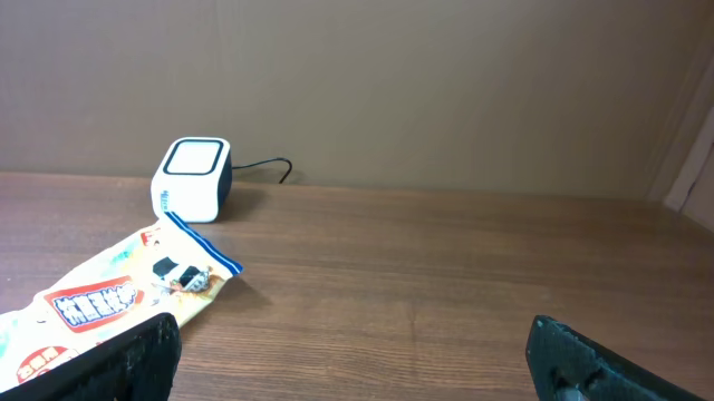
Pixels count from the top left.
Check whether the packet sits less than 7 in away from the jaw tips. Write 1 for yes and 0 for no.

0

